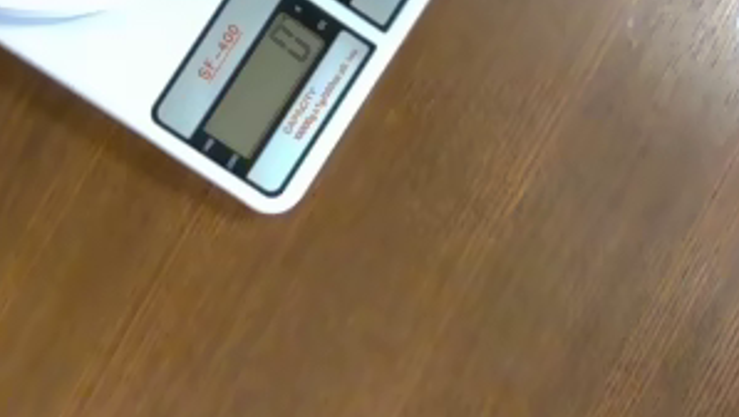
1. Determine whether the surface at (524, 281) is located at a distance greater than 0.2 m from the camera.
yes
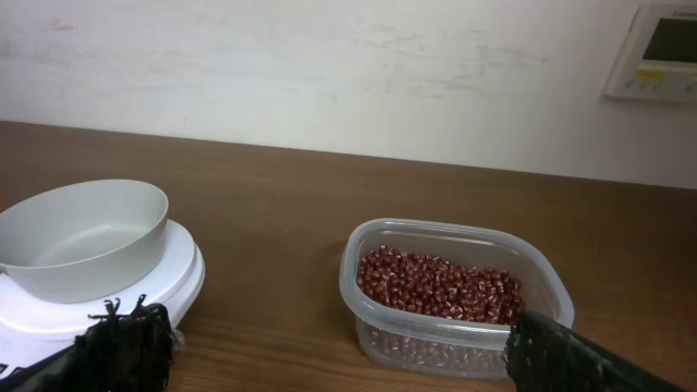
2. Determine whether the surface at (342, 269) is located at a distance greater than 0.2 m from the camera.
yes
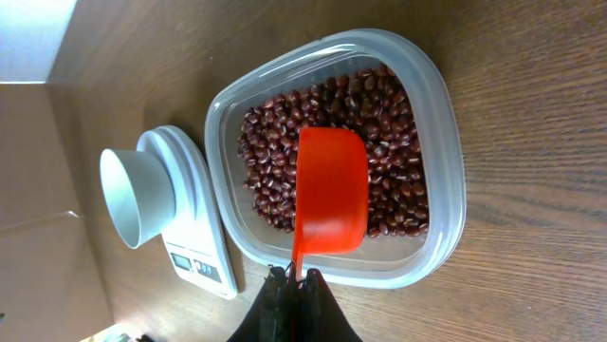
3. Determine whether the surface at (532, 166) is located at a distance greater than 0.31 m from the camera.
no
